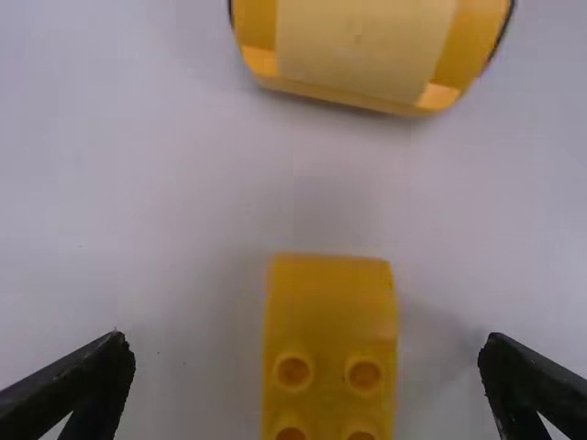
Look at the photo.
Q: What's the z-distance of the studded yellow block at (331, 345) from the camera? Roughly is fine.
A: 0.08 m
